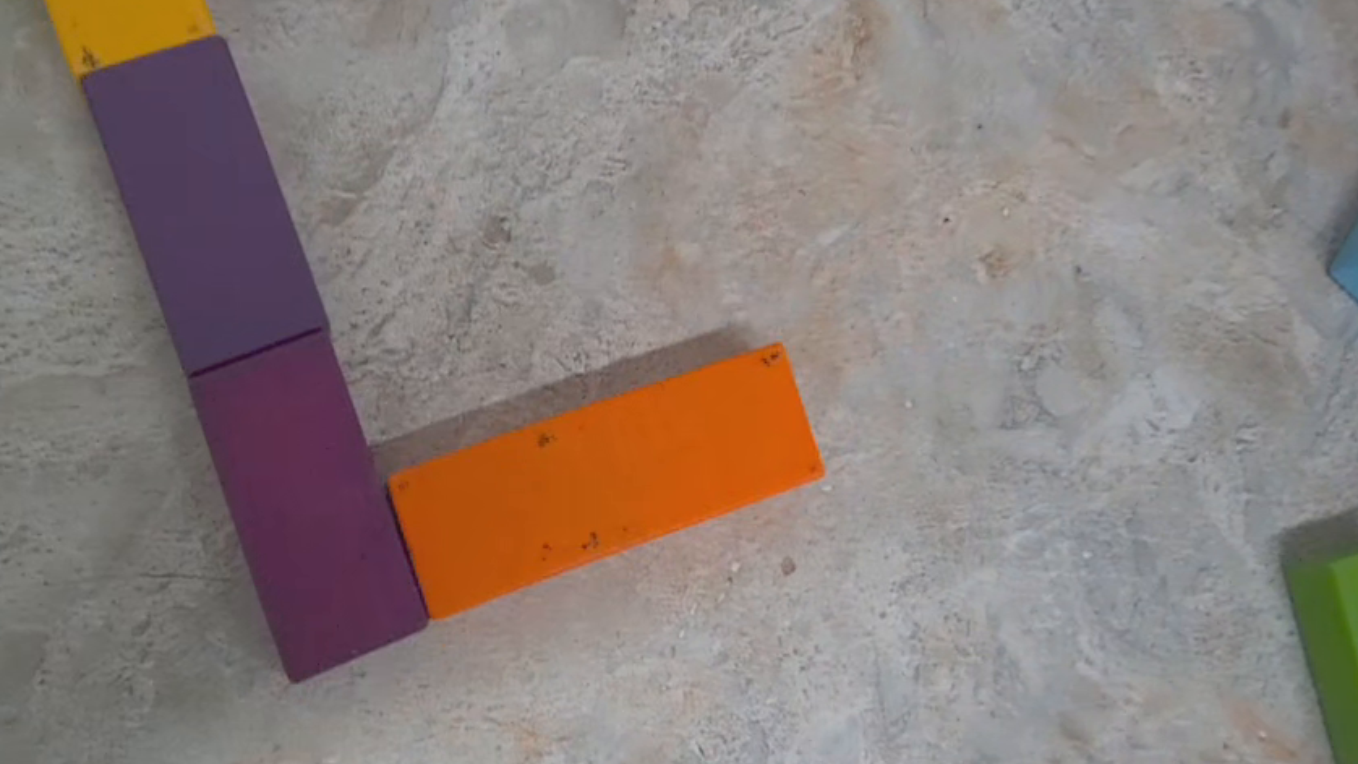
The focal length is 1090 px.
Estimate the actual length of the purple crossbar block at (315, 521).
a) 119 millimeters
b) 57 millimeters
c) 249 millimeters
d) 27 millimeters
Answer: b) 57 millimeters
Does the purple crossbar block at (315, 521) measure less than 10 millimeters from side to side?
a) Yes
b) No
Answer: b) No
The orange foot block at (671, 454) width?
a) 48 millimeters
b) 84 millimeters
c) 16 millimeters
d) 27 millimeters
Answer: d) 27 millimeters
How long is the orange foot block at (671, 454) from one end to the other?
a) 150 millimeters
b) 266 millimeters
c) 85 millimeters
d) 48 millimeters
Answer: c) 85 millimeters
